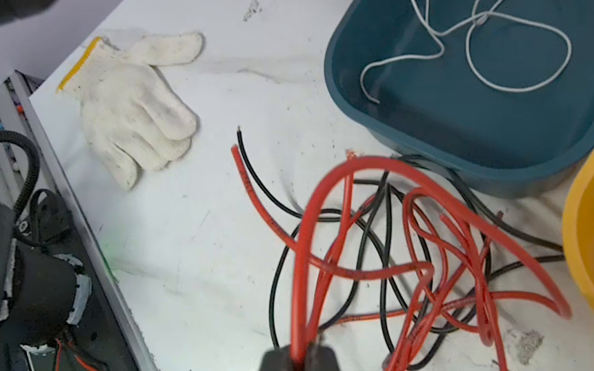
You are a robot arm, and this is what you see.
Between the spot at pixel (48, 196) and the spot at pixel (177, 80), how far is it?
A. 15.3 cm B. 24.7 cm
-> A
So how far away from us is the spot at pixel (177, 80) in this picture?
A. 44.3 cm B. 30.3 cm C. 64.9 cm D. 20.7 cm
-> A
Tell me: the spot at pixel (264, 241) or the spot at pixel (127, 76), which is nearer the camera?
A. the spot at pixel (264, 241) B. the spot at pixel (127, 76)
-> A
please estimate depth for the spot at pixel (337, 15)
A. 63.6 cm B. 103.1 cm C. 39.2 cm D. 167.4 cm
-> C
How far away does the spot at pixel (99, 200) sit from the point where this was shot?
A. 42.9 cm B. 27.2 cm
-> A
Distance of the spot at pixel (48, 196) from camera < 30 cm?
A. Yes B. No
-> B
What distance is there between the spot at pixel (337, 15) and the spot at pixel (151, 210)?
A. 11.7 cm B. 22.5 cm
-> B
